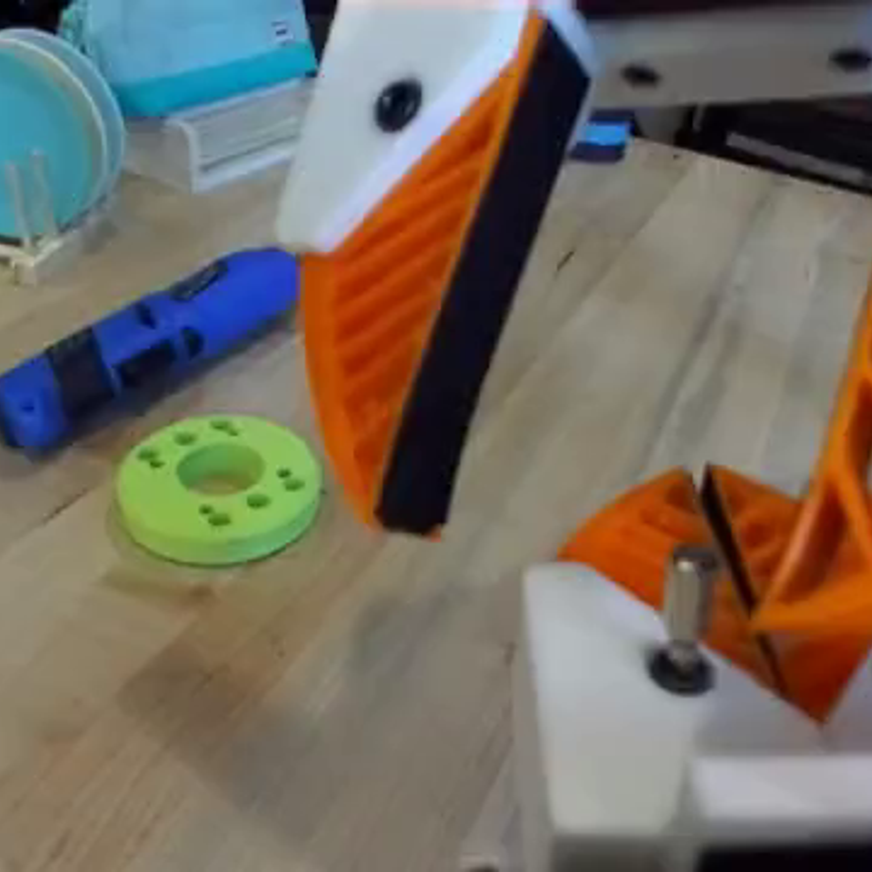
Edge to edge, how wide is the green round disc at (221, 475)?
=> About 87 mm
